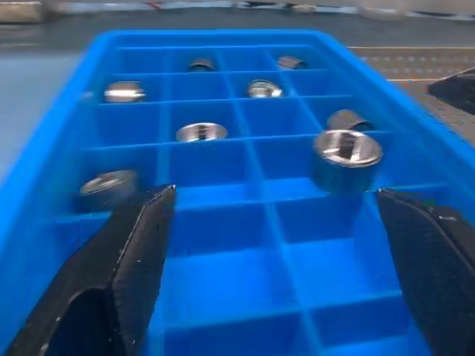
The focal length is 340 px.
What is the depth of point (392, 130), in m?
0.228
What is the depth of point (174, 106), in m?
0.245
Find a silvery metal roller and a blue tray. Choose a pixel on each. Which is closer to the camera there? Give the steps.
Silvery metal roller: at (348, 155), depth: about 17.8 cm
Blue tray: at (279, 268), depth: about 14.6 cm
Comparison: 14.6 < 17.8
Answer: blue tray
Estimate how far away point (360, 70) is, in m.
0.272
